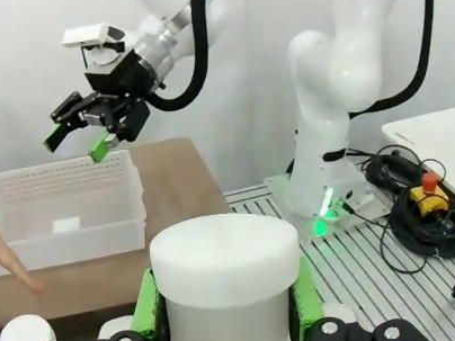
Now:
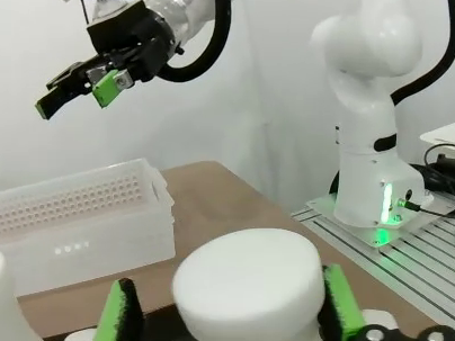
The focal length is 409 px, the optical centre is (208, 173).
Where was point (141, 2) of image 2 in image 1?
[131, 52]
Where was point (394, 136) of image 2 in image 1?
[343, 151]
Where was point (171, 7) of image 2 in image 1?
[156, 47]
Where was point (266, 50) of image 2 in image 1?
[259, 6]
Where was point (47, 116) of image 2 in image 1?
[52, 149]
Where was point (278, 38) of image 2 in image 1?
out of view
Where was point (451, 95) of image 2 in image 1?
[434, 70]
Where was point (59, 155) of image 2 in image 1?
[52, 91]
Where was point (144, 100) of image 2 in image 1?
hidden
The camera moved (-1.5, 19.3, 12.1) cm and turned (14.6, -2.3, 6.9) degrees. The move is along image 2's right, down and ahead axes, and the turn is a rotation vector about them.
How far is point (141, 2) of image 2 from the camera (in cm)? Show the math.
Match in image 1: (131, 52)
Lens distortion: too large to triangulate
Estimated depth ≈ 46.4 cm
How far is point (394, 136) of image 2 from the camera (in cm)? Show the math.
Match in image 1: (343, 151)
Lens distortion: too large to triangulate
Estimated depth ≈ 70.8 cm
